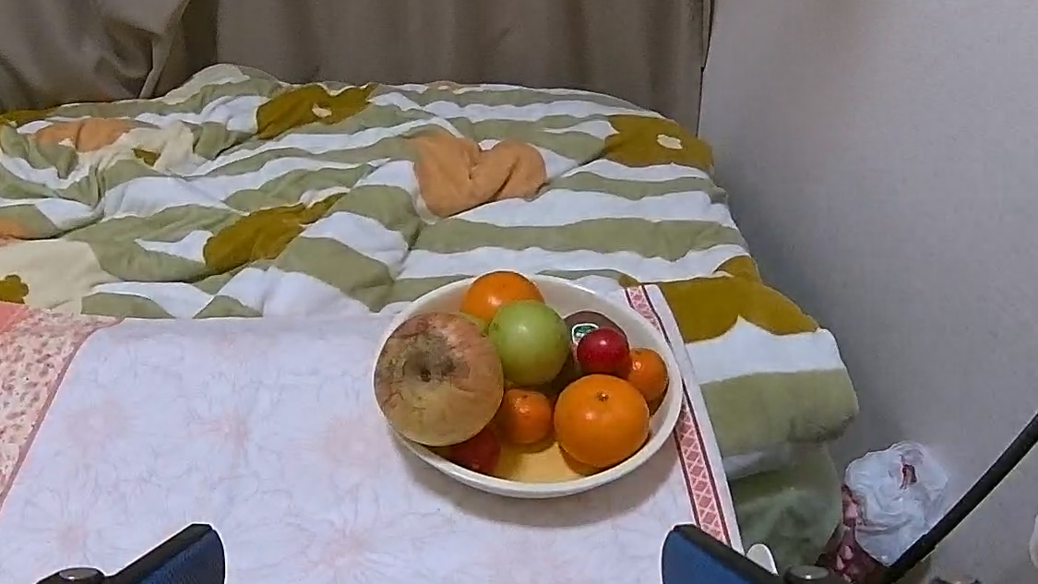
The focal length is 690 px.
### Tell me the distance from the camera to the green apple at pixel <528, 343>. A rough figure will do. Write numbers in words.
forty-two centimetres

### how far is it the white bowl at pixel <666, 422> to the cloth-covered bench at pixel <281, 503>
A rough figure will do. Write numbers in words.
twenty-four centimetres

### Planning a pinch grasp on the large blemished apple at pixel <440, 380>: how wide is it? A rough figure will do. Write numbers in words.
seven centimetres

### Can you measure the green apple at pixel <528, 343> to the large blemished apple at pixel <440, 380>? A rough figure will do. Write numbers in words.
eight centimetres

